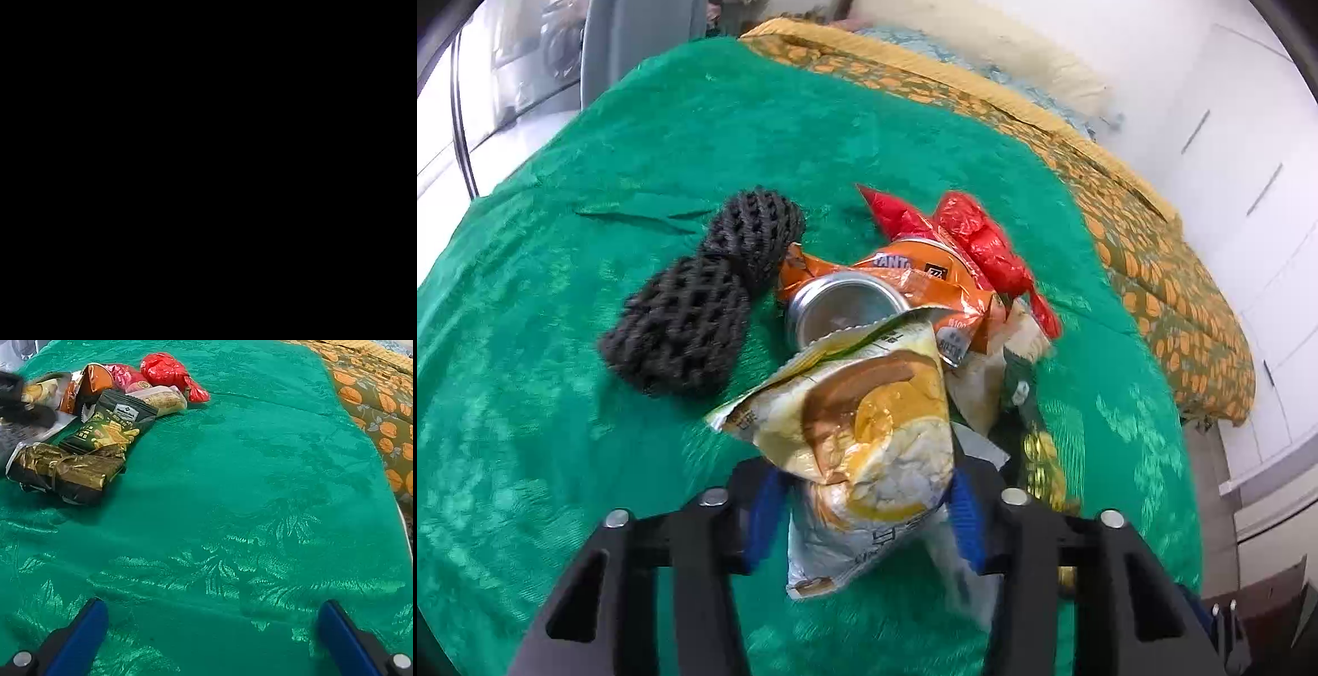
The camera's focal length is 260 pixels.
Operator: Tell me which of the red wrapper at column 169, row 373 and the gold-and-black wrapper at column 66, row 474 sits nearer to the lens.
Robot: The gold-and-black wrapper.
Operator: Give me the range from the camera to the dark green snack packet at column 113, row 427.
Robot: Approximately 7.3in.
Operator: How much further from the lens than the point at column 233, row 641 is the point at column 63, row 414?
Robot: Approximately 3.7in.
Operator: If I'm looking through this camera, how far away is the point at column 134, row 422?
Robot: Approximately 8.1in.
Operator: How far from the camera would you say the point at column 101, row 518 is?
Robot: Approximately 5.7in.
